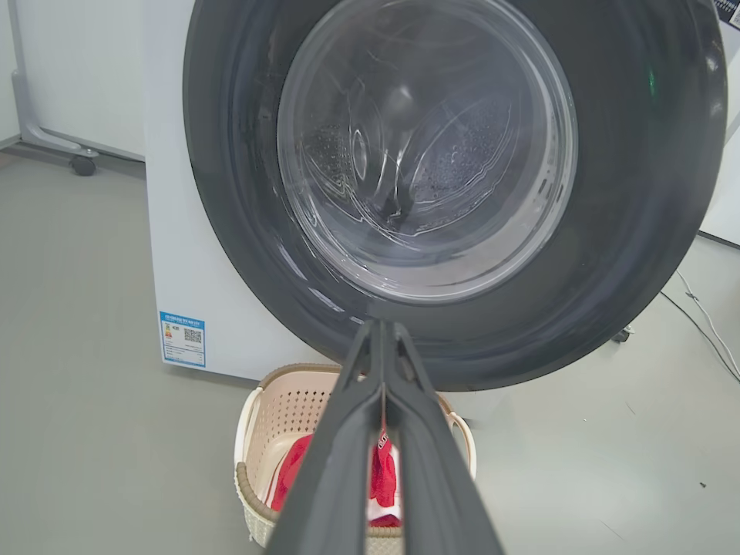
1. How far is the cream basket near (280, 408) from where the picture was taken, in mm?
567 millimetres.
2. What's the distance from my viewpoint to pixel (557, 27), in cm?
33.4 centimetres.
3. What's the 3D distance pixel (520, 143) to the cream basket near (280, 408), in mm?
484 millimetres.
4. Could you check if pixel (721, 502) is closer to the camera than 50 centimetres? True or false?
False.
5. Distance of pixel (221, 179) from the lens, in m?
0.449 metres.
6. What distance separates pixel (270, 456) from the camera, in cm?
56.0 centimetres.
